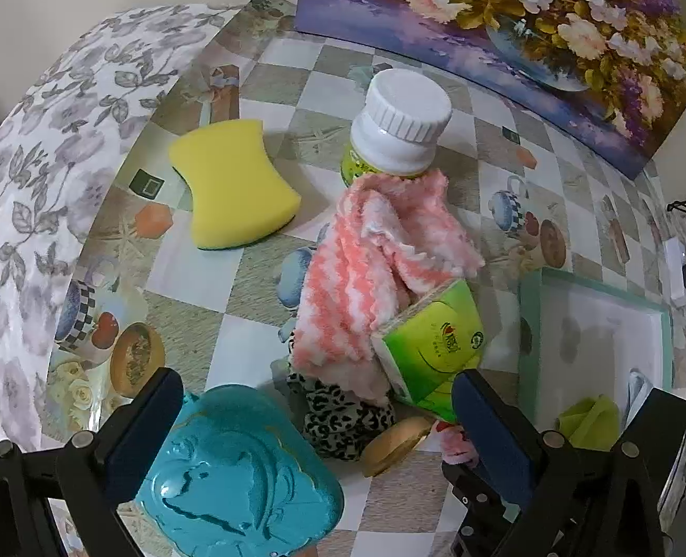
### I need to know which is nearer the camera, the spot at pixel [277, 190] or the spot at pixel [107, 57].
spot at pixel [277, 190]

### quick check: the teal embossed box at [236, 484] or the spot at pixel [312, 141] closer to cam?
teal embossed box at [236, 484]

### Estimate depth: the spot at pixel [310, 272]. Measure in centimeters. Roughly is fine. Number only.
20

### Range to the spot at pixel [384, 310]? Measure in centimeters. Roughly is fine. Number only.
18

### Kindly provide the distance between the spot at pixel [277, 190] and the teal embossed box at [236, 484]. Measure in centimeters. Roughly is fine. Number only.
18

